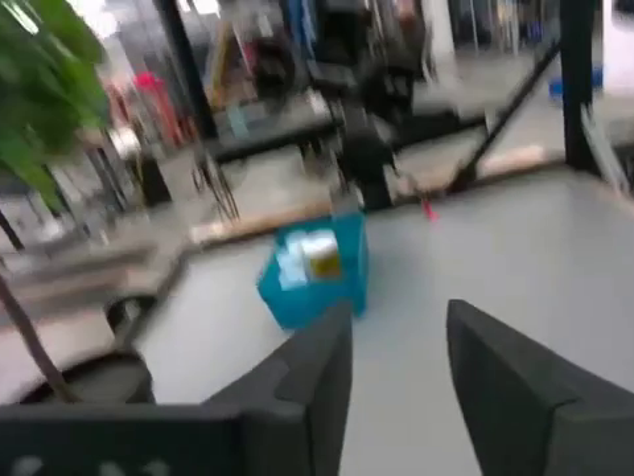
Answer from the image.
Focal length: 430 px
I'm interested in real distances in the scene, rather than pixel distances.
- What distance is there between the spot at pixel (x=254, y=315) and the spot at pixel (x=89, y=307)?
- About 261.4 centimetres.
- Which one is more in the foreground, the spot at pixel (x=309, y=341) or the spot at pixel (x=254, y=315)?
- The spot at pixel (x=309, y=341).
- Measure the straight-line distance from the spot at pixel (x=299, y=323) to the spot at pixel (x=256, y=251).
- About 25.8 centimetres.
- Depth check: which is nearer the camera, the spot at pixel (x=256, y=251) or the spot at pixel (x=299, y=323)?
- The spot at pixel (x=299, y=323).
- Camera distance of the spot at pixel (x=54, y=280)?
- About 339.0 centimetres.
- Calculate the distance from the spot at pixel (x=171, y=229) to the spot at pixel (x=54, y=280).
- About 89.8 centimetres.
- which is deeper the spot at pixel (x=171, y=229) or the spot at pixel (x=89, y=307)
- The spot at pixel (x=171, y=229).
